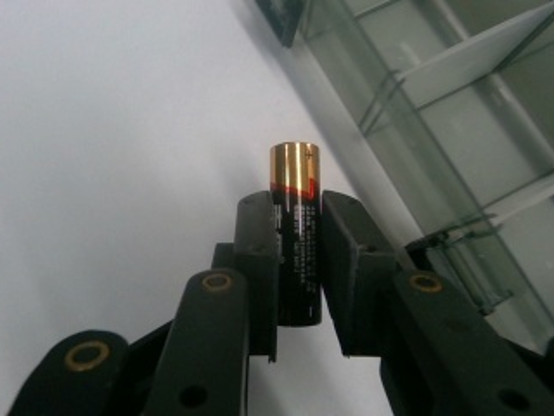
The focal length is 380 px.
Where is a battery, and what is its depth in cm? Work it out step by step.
Pixel: (295, 156)
Edges: (294, 142), (296, 324)
Span in pixels = √((296 − 294)² + (324 − 142)²) = 182 px
Real span ≈ 4.8 cm
Distance = focal length × real span / span in pixels = 380 × 4.8 / 182 = 10.0 cm
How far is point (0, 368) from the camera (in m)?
0.135
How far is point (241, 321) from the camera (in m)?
0.061
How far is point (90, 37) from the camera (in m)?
0.163
